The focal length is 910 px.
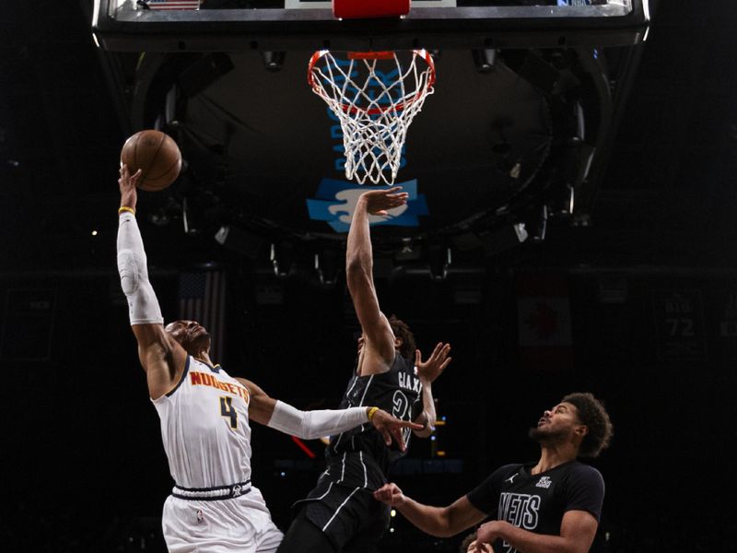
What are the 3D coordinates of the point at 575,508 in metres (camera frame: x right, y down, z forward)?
(0.83, 0.93, 3.65)

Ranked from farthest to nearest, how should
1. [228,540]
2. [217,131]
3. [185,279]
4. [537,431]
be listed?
[185,279] → [217,131] → [537,431] → [228,540]

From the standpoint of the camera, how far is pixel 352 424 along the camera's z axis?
12.6 ft

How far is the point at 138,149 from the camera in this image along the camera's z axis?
402 centimetres

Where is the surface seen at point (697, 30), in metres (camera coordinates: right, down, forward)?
(3.21, -2.39, 8.88)

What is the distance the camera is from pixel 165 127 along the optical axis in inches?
262

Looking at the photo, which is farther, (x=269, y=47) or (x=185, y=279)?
(x=185, y=279)

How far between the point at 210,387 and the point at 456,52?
12.1 feet

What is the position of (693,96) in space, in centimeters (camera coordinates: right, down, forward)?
(340, -189, 955)

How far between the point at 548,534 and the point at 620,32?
2.23 meters

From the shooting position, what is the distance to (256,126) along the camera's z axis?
731 centimetres

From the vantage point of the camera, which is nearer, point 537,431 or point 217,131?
point 537,431

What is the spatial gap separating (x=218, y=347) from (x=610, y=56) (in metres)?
5.25

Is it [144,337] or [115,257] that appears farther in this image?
[115,257]

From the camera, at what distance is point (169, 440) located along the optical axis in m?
3.50

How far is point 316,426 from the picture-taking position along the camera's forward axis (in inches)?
152

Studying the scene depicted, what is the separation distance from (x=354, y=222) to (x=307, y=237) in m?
5.00

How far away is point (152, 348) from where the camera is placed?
352cm

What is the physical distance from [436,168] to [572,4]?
122 inches

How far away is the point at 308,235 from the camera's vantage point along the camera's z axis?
8984mm

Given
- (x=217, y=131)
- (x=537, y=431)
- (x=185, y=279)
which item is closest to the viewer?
(x=537, y=431)

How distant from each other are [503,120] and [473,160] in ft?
2.11

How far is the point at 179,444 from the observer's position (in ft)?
11.4
